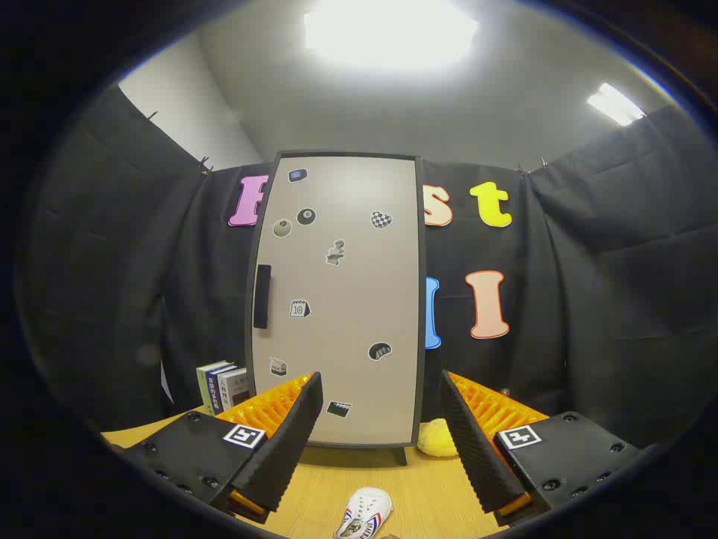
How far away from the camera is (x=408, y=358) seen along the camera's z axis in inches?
19.13

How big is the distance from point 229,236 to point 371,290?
2.946 ft

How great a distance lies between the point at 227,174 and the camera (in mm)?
1202

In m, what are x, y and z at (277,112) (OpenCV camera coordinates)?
(-1.106, -2.274, 2.368)

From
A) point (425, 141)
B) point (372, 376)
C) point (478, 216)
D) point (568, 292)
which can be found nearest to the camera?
point (372, 376)

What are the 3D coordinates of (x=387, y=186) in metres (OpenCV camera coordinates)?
(0.064, -0.234, 0.571)

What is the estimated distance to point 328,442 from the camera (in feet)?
1.44

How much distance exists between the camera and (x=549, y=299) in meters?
0.83

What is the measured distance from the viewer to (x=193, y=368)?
2.859ft

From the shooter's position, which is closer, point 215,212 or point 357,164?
point 357,164

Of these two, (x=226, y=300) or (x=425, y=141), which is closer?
(x=226, y=300)

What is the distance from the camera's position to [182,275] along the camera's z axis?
100.9cm

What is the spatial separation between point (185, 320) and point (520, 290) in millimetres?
1577

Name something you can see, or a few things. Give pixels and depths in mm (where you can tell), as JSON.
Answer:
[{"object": "small white shoe", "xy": [365, 513]}, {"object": "shoe cabinet", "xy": [340, 299], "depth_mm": 517}, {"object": "wooden table", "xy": [418, 491]}, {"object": "black handle", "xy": [262, 296], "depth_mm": 497}]

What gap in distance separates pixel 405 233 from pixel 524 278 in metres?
0.76

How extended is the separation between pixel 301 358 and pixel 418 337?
25.9cm

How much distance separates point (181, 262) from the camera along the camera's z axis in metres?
1.03

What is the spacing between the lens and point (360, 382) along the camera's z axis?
0.48 meters
